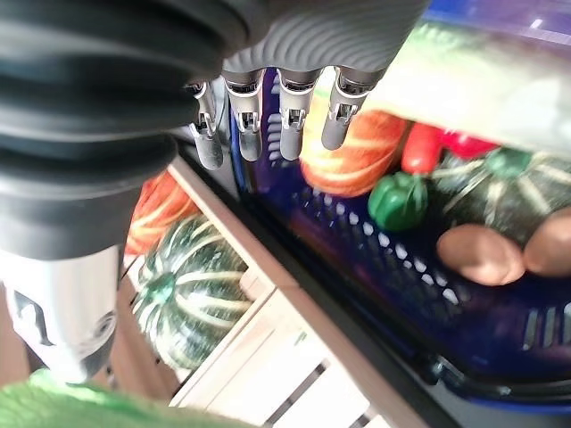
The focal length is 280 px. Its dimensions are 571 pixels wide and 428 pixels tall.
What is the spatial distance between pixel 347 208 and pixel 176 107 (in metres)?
0.423

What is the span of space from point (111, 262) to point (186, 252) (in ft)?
1.141

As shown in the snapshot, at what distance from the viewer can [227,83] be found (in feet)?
0.403

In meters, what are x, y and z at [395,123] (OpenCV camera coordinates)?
(0.151, -0.126, 0.347)

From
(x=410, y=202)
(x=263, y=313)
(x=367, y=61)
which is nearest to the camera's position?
(x=367, y=61)

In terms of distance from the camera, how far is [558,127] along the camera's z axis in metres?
0.204

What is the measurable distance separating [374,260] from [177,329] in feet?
0.941

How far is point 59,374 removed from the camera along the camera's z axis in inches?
2.83

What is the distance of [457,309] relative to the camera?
0.352 m

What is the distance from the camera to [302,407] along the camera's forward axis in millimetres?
385

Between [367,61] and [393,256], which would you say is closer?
[367,61]

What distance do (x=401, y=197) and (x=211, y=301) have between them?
0.942 ft

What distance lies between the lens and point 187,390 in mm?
347

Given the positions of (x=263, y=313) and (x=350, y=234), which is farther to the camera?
(x=350, y=234)

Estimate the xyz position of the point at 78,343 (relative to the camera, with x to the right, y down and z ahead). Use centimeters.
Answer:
(-4.4, 2.7, 6.5)

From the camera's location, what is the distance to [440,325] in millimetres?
337

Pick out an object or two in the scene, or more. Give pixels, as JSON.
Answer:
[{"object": "wooden crate", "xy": [268, 357]}]

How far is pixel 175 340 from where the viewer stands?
14.46 inches
